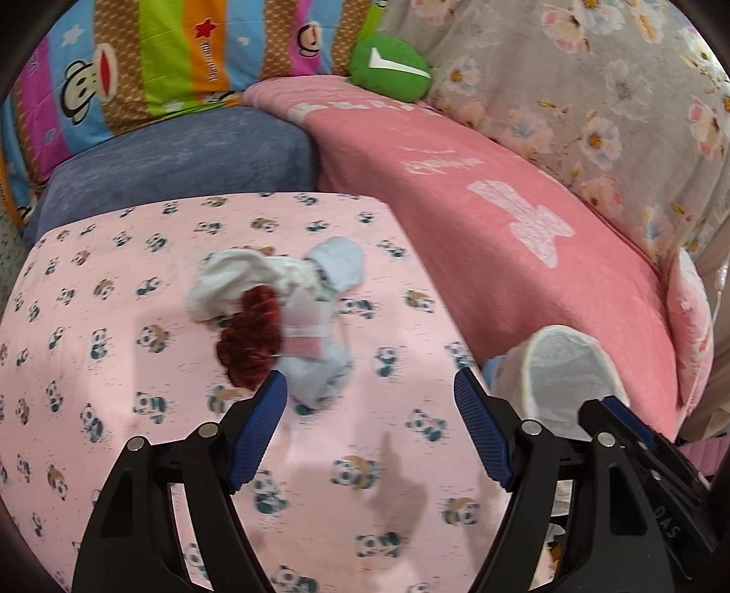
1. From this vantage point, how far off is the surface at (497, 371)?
33.5 centimeters
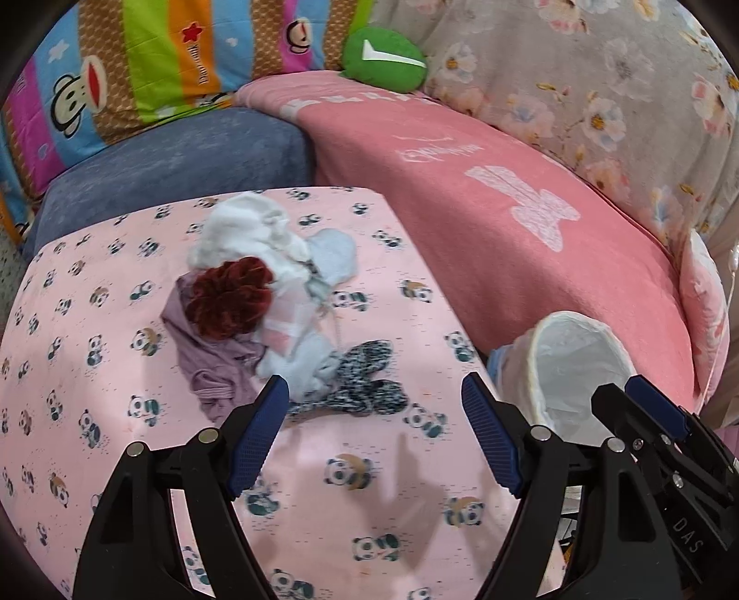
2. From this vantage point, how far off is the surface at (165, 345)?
20.7 centimeters
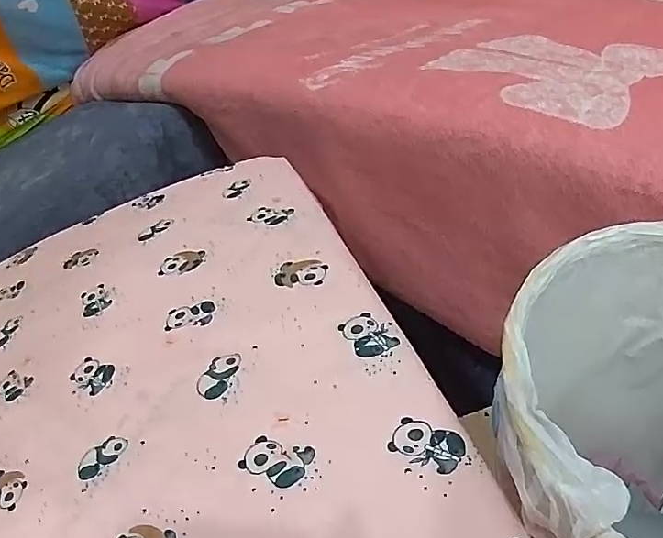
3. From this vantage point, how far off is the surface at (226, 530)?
22.4 centimeters
